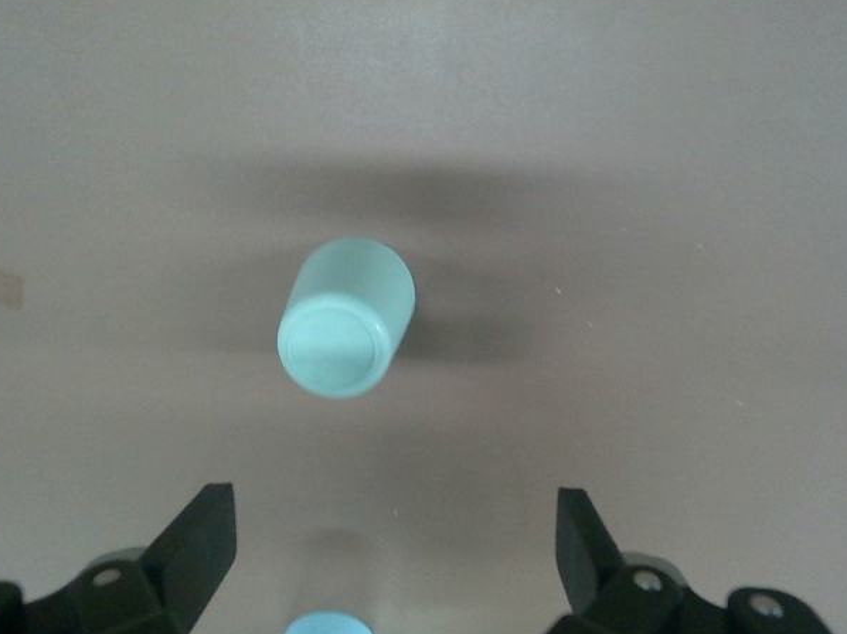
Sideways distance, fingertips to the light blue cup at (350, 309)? left 2.9 cm
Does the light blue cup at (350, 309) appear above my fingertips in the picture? yes
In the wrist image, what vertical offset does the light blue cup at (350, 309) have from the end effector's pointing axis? up 4.4 cm
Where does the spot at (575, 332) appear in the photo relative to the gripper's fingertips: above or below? above
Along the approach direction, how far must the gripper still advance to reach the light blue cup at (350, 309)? 10.3 cm
